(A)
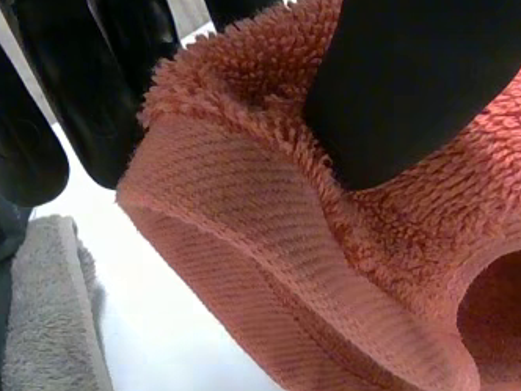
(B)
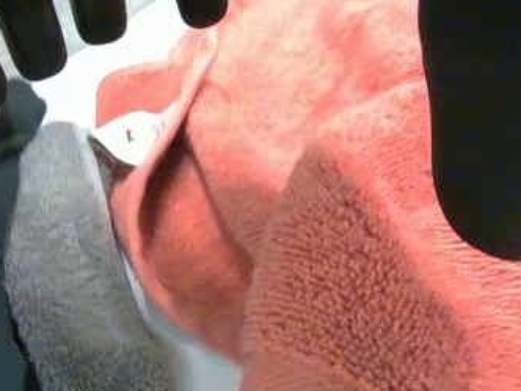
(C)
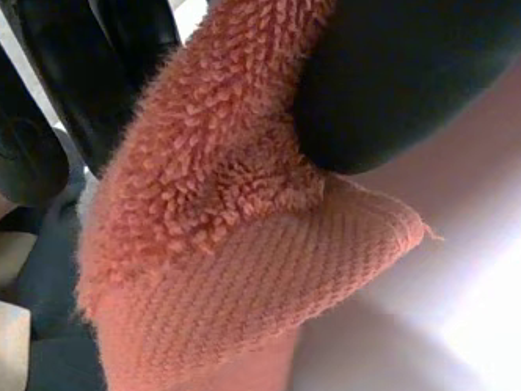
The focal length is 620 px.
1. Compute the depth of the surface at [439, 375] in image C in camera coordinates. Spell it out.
Seven inches
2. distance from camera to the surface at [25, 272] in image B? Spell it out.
Eight inches
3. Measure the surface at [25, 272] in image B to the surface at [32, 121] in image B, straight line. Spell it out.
Five inches
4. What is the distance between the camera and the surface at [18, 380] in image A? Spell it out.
Ten inches
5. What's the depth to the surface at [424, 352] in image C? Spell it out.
Eight inches
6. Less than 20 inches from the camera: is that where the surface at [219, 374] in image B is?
Yes
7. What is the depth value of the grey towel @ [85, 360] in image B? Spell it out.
Eight inches
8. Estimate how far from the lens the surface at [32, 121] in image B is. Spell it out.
Twelve inches
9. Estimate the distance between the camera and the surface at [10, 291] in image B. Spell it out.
Eight inches
